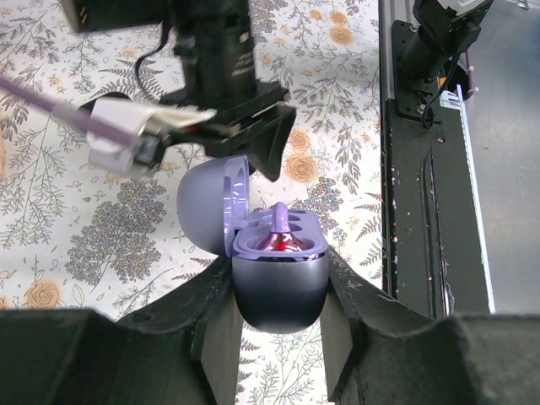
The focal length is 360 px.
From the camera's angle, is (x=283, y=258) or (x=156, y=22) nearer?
(x=283, y=258)

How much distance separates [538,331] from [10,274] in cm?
42.9

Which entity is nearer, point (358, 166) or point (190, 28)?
point (190, 28)

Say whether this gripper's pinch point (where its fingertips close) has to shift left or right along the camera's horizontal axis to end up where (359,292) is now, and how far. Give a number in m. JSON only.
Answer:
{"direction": "right", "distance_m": 0.018}

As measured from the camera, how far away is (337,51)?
56.0 centimetres

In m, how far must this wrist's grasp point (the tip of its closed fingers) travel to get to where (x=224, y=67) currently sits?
0.16

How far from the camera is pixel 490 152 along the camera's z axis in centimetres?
52.5

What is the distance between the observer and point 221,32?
0.809 feet

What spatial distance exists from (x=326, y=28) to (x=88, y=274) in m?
0.49

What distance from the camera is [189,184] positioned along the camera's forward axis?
4.00 inches

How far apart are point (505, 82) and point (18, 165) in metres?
0.72

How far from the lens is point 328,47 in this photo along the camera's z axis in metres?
0.56

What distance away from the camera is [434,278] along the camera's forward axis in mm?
428

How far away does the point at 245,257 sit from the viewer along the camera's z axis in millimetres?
95

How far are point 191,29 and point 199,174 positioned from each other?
0.18 m

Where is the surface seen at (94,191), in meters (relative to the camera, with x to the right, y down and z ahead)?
(-0.192, -0.012, 0.405)

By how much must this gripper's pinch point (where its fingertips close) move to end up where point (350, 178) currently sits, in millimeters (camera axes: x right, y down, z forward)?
(100, -51, 318)

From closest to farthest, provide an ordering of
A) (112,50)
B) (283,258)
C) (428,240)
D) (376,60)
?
(283,258), (428,240), (112,50), (376,60)

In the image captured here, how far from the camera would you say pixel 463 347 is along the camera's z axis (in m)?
0.03

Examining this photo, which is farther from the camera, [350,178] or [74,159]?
[350,178]

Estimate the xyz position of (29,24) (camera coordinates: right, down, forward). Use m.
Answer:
(-0.310, -0.229, 0.481)

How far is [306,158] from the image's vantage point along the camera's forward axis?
18.48 inches

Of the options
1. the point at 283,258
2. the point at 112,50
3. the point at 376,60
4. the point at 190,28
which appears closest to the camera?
the point at 283,258

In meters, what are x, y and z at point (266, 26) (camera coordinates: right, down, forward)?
(-0.005, -0.268, 0.555)

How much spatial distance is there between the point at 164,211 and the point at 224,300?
0.33m

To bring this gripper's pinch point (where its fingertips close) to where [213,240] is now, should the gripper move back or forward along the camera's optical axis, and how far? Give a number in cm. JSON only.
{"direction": "back", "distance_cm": 5.1}

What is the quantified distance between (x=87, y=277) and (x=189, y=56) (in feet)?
0.80
